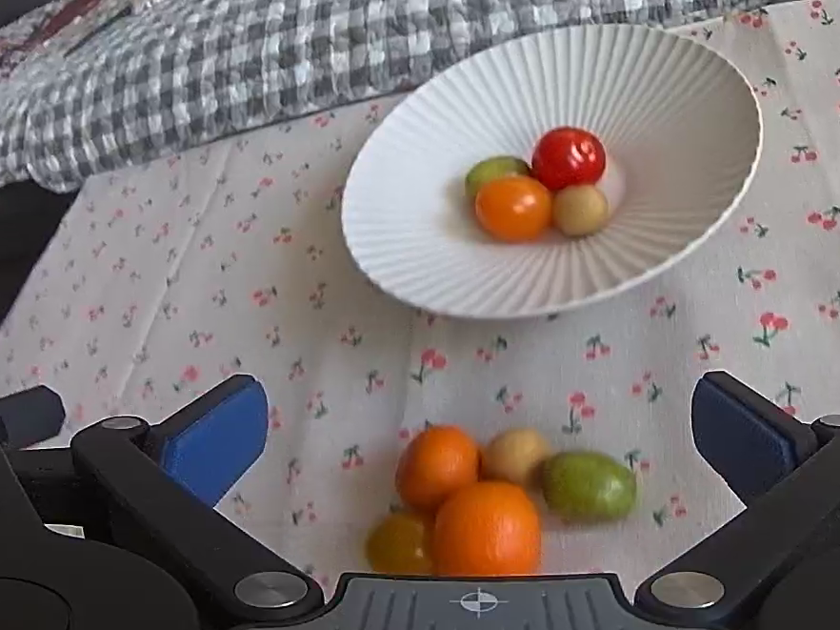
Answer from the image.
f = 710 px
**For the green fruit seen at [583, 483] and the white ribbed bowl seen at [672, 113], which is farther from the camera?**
white ribbed bowl

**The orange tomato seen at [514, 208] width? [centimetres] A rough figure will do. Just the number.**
4

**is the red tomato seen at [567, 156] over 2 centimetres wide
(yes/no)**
Yes.

